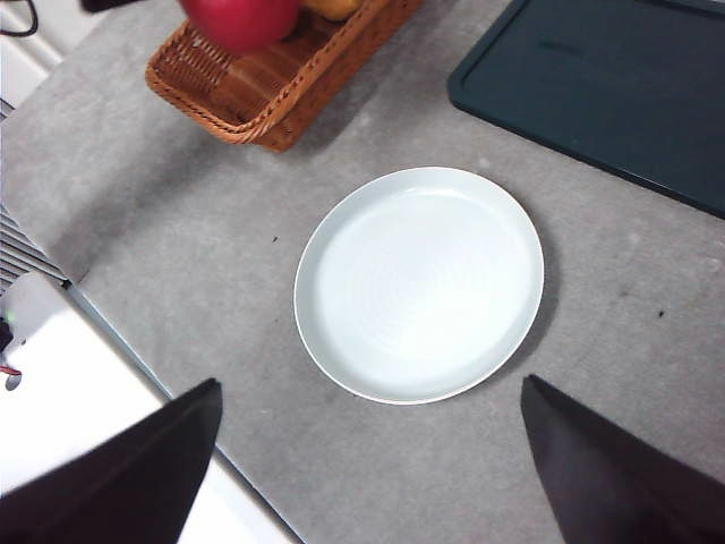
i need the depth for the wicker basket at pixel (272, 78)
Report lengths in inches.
20.7 inches
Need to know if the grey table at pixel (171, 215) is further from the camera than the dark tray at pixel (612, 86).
Yes
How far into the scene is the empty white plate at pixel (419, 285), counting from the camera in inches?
15.1 inches
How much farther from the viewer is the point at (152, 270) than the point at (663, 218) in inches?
5.6 inches
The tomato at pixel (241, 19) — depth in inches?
12.6 inches
